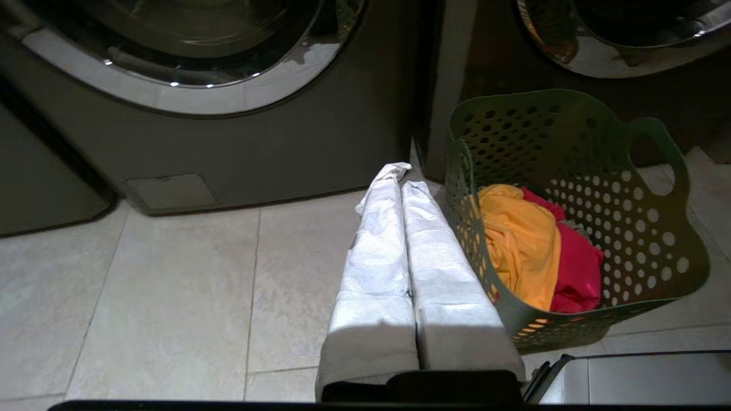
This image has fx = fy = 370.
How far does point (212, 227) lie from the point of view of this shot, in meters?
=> 0.87 m
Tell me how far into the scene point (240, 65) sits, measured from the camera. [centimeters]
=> 60 cm
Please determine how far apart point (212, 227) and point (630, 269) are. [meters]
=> 0.83 m
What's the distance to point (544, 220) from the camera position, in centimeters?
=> 65 cm
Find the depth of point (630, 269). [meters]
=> 0.57 m
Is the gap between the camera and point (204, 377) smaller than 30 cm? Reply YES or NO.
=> NO
